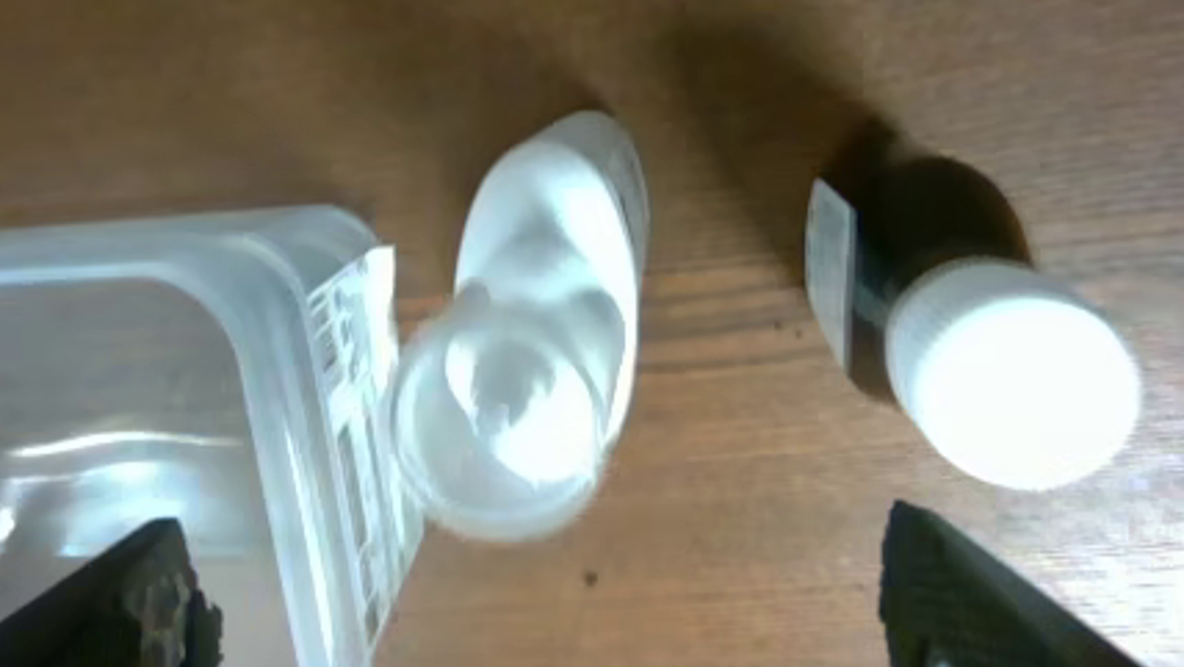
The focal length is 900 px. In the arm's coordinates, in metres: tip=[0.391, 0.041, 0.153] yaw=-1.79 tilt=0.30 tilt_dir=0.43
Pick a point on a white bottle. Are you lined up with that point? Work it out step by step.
White bottle: at (513, 397)
Going straight down, the gripper lands at: (530, 480)
Error right in the picture ≈ -0.002 m
Error up in the picture ≈ 0.011 m
Picture right, in the arm's axes = (cos(yaw), sin(yaw)) = (cos(-1.79), sin(-1.79)) = (-0.217, -0.976)
Picture up, in the arm's axes = (-sin(yaw), cos(yaw)) = (0.976, -0.217)
Move = error right · picture right + error up · picture up = -0.002 · (-0.217, -0.976) + 0.011 · (0.976, -0.217) = (0.011, 0.000) m
Goal = tip + move = (0.391, 0.041) + (0.011, 0.000) = (0.402, 0.041) m
Length of the move = √(0.011² + 0.000²) = 0.011 m
Lined up (within 0.02 m)? 0.011 < 0.02, so yes
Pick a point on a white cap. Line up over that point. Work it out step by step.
White cap: at (1016, 377)
Going straight down, the gripper lands at: (530, 480)
Error right in the picture ≈ 0.066 m
Error up in the picture ≈ 0.009 m
Picture right, in the arm's axes = (cos(yaw), sin(yaw)) = (cos(-1.79), sin(-1.79)) = (-0.217, -0.976)
Picture up, in the arm's axes = (-sin(yaw), cos(yaw)) = (0.976, -0.217)
Move = error right · picture right + error up · picture up = 0.066 · (-0.217, -0.976) + 0.009 · (0.976, -0.217) = (-0.006, -0.066) m
Goal = tip + move = (0.391, 0.041) + (-0.006, -0.066) = (0.385, -0.025) m
Length of the move = √((-0.006)² + (-0.066)²) = 0.066 m
Lined up before moving (within 0.02 m)? 0.066 ≥ 0.02, so no
